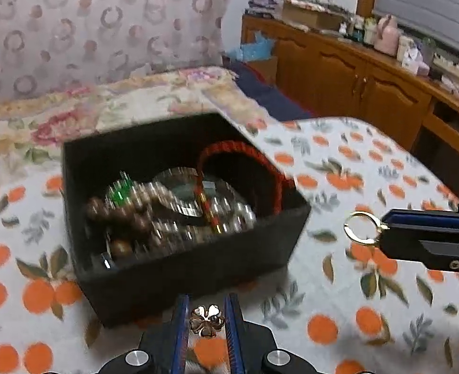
Question: depth from camera for the clover-shaped charm seen at (207, 322)
A. 109 millimetres
B. 62 millimetres
Answer: A. 109 millimetres

Question: Is the spot at pixel (95, 110) nearer than 2000 millimetres to the camera or not?
A. Yes
B. No
Answer: A. Yes

Question: Depth reading at the spot at pixel (372, 362)?
A. 142 millimetres
B. 95 millimetres
Answer: A. 142 millimetres

